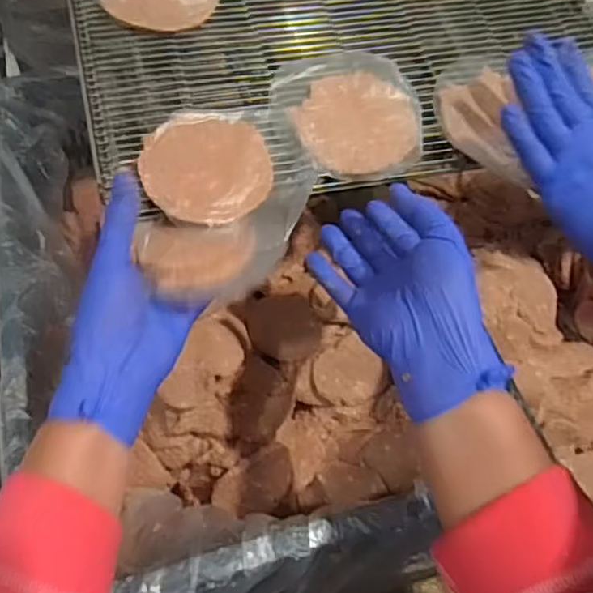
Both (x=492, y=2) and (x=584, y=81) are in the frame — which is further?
(x=492, y=2)

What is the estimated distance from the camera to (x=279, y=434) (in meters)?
0.594

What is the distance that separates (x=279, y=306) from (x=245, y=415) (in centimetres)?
10.6

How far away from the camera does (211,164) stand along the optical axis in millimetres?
425

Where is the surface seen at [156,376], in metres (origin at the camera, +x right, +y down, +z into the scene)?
(-0.086, 0.047, 0.373)

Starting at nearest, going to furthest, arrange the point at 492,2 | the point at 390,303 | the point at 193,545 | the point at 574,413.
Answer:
the point at 390,303
the point at 193,545
the point at 492,2
the point at 574,413

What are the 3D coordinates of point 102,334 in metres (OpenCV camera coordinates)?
(-0.112, 0.021, 0.346)

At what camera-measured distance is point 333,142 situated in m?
0.448

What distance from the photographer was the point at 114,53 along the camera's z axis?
1.501ft

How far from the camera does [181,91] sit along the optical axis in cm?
45.7

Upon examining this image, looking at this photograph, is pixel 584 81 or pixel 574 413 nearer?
pixel 584 81

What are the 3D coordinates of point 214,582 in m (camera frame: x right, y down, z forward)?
(-0.057, 0.185, 0.415)

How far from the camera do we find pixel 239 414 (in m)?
0.539

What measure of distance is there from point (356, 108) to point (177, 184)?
0.148 m

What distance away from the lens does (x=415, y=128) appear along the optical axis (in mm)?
463

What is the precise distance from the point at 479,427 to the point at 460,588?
83 millimetres

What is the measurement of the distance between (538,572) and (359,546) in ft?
0.513

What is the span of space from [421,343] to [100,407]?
18.1 cm

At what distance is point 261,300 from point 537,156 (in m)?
0.264

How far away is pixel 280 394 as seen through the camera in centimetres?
54.4

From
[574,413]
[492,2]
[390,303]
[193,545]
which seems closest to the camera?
[390,303]

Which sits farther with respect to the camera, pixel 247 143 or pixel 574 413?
pixel 574 413

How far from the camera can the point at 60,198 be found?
0.604 meters
